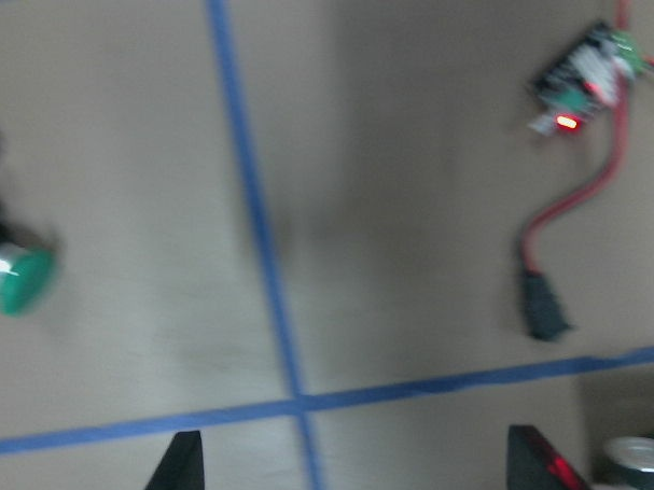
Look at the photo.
<question>Along the gripper's forward direction, how far do the fingertips have left to the green cap at column 23, row 284, in centimetres?</question>
<answer>Approximately 10.0 cm.</answer>
<question>In the left-right direction, how far is the green cap at column 23, row 284 from the fingers, in centimetres?</question>
<answer>My estimate is 16.2 cm left.</answer>
